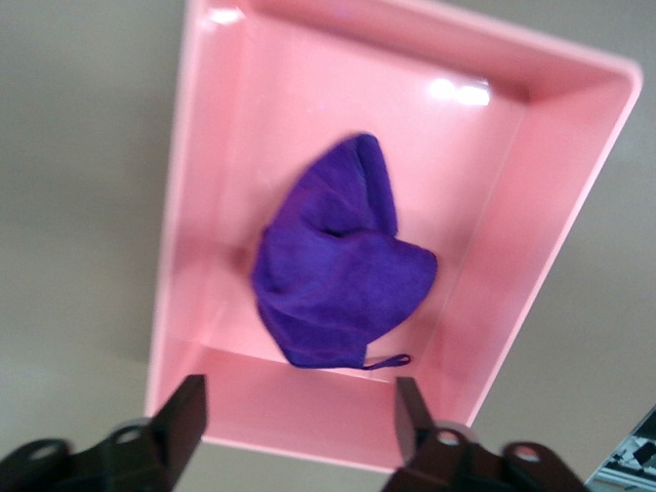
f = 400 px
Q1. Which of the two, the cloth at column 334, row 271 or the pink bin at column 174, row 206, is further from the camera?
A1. the cloth

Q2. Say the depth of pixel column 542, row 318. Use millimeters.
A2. 385 mm

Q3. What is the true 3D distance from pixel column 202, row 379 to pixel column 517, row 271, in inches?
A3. 9.0 in

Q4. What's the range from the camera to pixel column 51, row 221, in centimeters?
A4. 34.1 cm

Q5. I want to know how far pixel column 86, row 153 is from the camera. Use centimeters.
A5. 31.9 cm

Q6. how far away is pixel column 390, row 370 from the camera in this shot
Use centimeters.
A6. 40.7 cm

